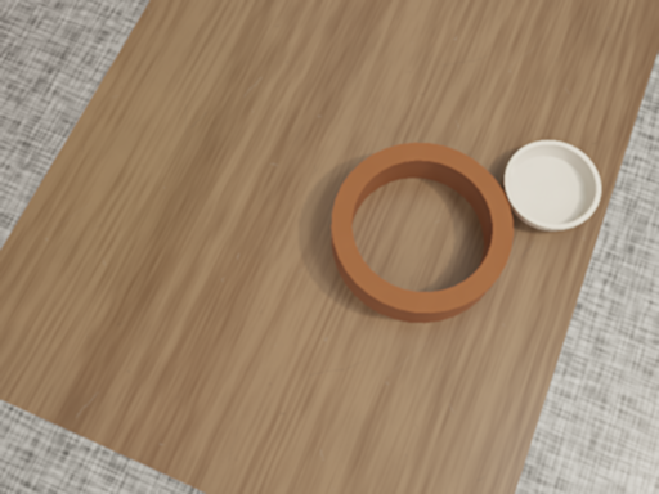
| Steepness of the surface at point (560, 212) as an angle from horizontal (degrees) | 0° |
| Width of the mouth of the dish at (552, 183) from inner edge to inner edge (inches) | 2 inches |
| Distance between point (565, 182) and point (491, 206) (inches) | 2 inches |
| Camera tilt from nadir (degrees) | 19° |
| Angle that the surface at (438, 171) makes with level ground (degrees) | 90° |
